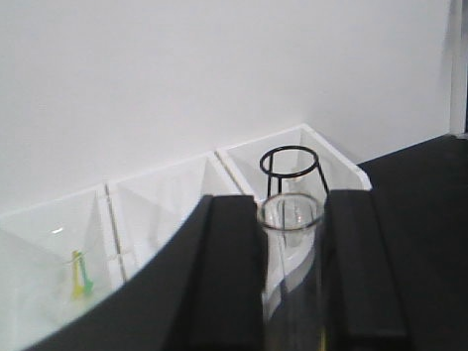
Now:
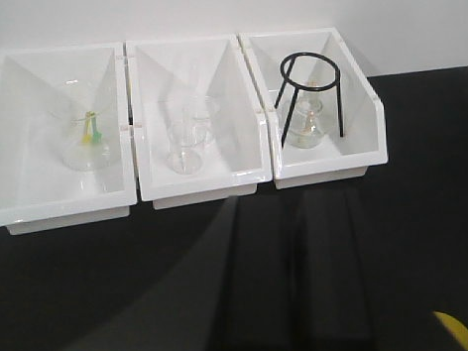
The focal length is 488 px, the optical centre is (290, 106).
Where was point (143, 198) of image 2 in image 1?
hidden
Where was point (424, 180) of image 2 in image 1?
[435, 246]
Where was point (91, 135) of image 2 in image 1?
[82, 286]
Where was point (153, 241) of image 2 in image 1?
out of view
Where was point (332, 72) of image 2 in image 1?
[311, 158]
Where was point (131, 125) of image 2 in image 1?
[119, 254]
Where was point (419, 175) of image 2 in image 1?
[429, 242]
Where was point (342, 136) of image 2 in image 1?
hidden
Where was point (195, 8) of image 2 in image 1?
[168, 133]
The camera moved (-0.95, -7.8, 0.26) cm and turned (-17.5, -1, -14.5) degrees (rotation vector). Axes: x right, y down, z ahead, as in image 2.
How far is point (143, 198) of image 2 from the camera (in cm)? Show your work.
In image 1: hidden, so can't triangulate
Depth by eye ≈ 54.7 cm
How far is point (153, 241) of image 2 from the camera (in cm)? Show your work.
In image 1: out of view, so can't triangulate
Depth by eye ≈ 57.3 cm
